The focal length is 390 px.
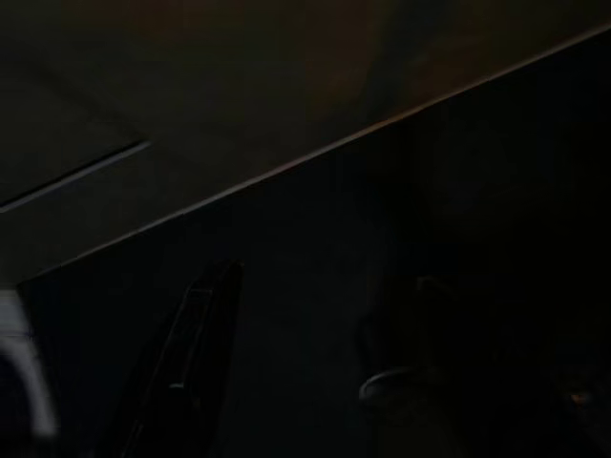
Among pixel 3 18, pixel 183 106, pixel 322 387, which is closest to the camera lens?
pixel 3 18

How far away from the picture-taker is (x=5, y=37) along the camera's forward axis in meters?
0.192

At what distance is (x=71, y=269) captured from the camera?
2.173ft

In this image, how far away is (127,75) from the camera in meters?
0.249

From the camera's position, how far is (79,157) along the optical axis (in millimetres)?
320

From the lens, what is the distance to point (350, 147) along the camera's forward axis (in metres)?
0.624

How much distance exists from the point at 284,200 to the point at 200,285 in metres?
0.544

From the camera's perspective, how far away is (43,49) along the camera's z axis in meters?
0.206

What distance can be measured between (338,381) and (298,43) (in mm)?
487

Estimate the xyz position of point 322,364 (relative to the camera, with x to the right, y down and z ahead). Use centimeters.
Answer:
(2.2, 21.7, 60.3)

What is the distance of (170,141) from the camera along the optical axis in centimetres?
35.7

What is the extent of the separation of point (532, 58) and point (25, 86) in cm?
63.2

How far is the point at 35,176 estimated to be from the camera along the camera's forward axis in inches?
12.62

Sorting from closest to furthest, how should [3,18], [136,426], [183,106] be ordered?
[136,426], [3,18], [183,106]

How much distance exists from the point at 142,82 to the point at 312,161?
15.09 inches

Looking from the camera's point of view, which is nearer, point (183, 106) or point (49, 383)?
point (183, 106)

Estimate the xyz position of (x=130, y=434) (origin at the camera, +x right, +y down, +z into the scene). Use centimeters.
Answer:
(-2.8, 3.3, 6.1)

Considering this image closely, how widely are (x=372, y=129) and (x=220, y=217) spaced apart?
0.282m

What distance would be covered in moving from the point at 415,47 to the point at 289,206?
12.44 inches

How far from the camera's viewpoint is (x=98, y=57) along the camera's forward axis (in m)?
0.226

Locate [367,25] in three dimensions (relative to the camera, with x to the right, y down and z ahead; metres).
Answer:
(0.047, -0.161, 0.308)

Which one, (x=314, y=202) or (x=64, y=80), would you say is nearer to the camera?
(x=64, y=80)
